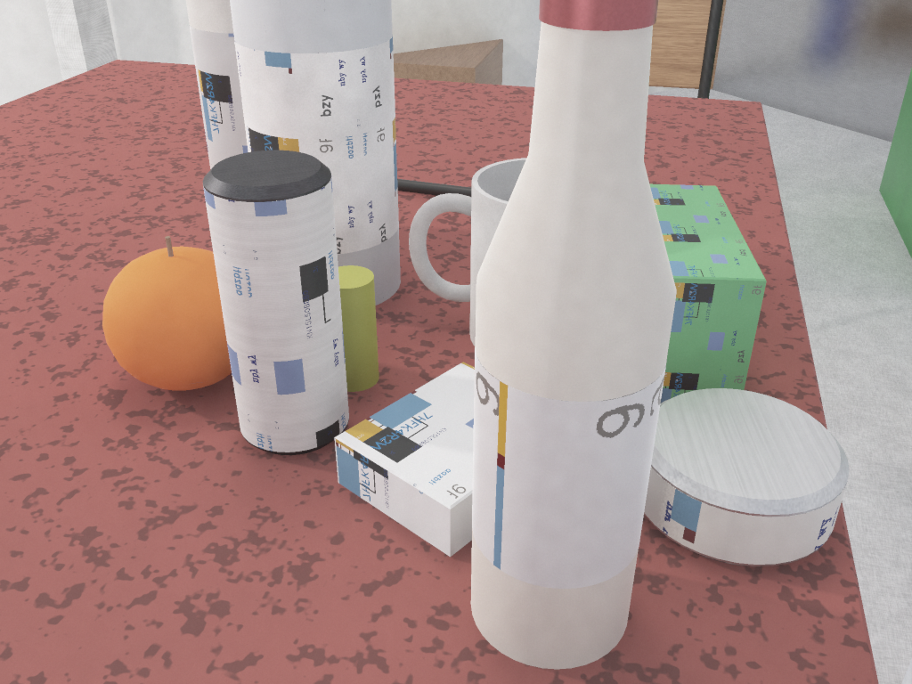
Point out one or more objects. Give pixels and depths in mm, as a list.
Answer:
- cylinder (359, 327): 440 mm

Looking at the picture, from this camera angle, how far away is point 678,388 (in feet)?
1.443

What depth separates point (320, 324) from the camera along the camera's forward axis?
0.381 metres

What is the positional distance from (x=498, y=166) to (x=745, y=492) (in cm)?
23.4

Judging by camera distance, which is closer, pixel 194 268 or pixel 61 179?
pixel 194 268

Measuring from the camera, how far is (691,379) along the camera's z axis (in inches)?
17.19

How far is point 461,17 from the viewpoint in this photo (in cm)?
351.4

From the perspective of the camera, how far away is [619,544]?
11.22 inches

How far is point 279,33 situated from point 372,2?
5.2 centimetres

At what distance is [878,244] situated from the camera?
107.52 inches

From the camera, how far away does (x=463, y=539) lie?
35.7cm

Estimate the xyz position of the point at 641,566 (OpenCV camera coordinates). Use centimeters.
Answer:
(7.5, 9.1, 35.0)

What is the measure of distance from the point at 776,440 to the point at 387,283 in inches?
10.34

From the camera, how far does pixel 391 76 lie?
1.613 feet

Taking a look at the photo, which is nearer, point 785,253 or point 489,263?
point 489,263

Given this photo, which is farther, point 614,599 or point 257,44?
point 257,44

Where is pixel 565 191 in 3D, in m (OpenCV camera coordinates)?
(0.029, -0.040, 0.231)

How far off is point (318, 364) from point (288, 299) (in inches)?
1.47
